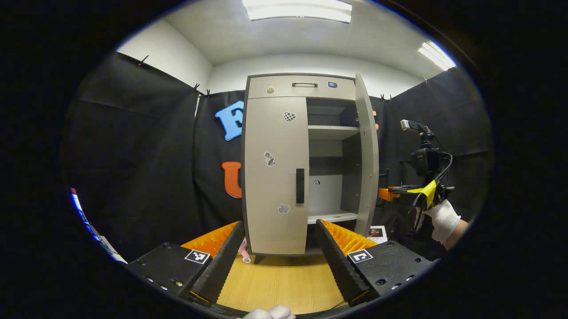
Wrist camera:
From the shelves at (x=333, y=130) to the spot at (x=350, y=212) it is 46.0 centimetres.
The shoe cabinet at (x=306, y=164) has a depth from the camera of 52.7 centimetres.
A straight line from the spot at (x=212, y=241) to the shoe cabinet at (x=306, y=164) would be 46.4 centimetres long.
